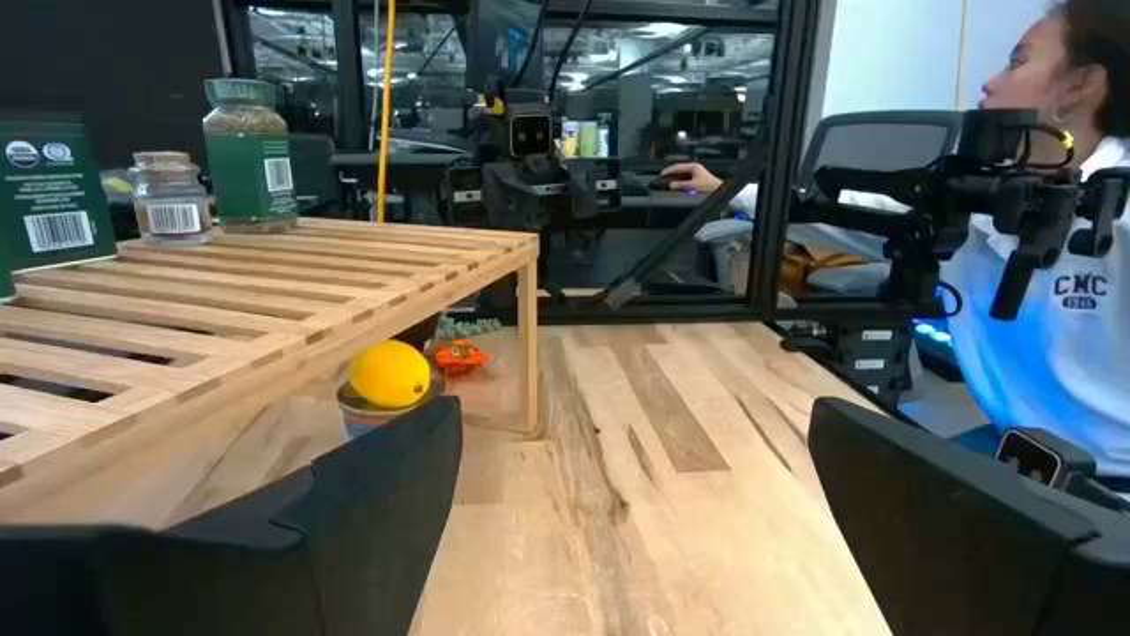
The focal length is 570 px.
[INFO] the green jar seen at (248, 158) camera distance: 408 mm
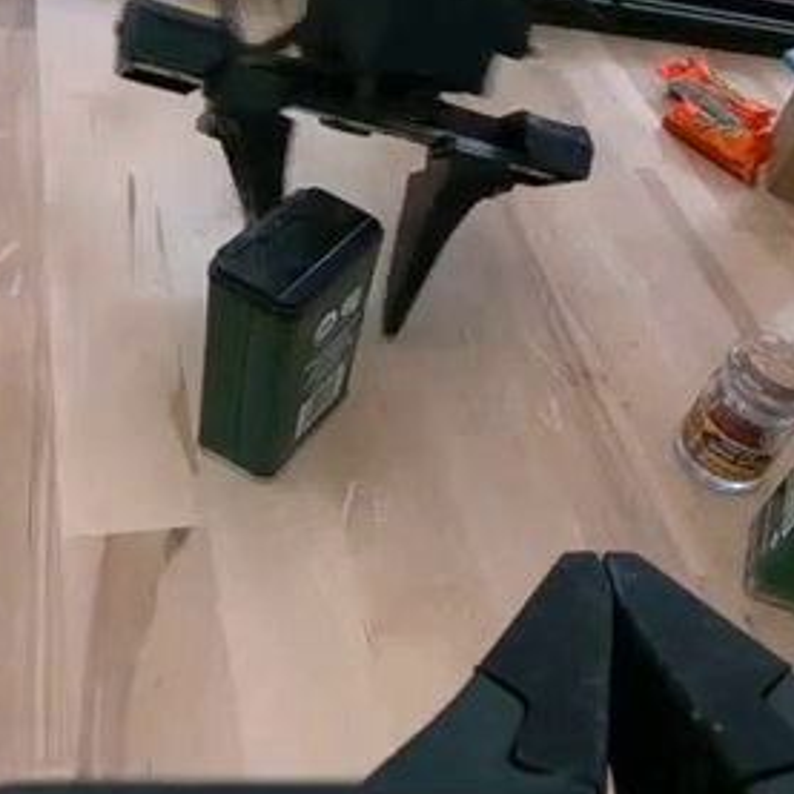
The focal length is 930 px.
[INFO] the upright black pepper tin seen at (288, 325) camera distance: 274 mm
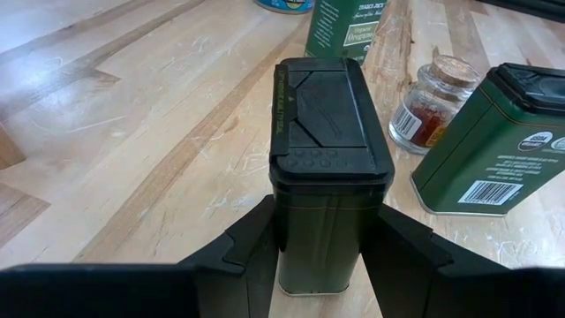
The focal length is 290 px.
[INFO] the dark green squarish tin seen at (328, 159) camera distance: 70 mm
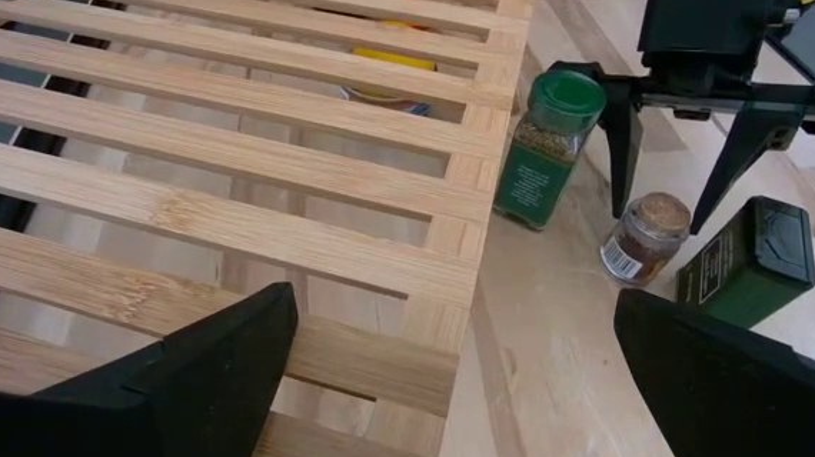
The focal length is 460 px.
[INFO] the green round jar seen at (548, 157) camera distance: 290 mm
